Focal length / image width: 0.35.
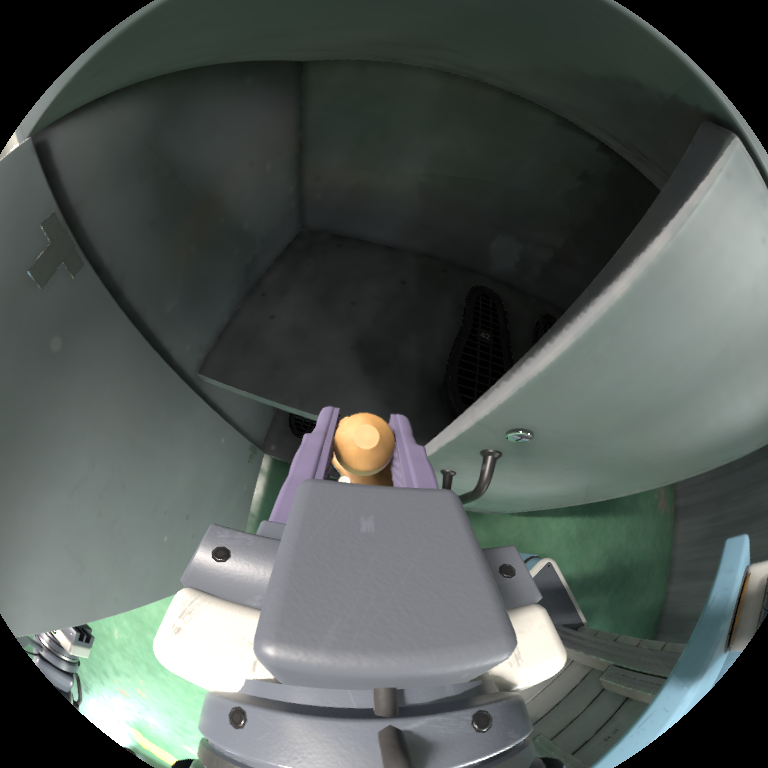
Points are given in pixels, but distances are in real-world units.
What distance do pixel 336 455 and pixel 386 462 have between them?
25 mm

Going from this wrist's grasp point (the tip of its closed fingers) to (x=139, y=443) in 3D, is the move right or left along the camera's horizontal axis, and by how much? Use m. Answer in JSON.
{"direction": "left", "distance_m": 0.276}

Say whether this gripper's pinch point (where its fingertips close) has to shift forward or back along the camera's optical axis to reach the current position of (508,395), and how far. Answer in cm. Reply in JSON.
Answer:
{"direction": "back", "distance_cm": 2.6}

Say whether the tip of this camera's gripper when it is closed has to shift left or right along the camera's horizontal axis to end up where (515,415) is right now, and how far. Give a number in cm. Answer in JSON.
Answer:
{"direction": "right", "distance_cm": 9.6}

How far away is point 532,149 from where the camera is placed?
27.7 centimetres

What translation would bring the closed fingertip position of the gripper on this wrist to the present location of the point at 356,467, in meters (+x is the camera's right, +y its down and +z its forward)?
(-0.001, 0.015, -0.044)

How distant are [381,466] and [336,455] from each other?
23 mm

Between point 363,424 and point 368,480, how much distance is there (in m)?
0.07

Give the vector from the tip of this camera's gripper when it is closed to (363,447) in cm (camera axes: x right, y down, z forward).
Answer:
(0.3, 0.5, -4.7)

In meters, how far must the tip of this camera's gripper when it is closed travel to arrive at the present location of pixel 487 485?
0.13

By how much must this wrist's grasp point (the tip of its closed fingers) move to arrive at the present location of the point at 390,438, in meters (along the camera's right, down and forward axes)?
(0.016, 0.002, -0.037)

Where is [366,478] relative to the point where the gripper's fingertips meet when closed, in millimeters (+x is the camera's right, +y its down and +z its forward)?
(1, 38, 5)

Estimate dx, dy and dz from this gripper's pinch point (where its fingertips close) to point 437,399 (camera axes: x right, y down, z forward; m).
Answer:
(0.091, -0.001, 0.226)

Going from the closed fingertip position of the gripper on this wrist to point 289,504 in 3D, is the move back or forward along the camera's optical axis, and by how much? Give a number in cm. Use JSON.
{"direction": "back", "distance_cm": 8.9}

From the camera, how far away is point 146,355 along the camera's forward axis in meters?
0.22

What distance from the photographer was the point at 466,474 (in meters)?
0.32

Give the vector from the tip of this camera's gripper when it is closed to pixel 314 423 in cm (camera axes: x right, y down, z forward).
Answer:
(-18.8, 8.9, 58.7)

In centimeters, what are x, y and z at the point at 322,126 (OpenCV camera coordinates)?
(-11.2, -46.8, 32.2)

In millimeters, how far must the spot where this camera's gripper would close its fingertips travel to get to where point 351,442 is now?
45

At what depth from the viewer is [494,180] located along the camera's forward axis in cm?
35.5
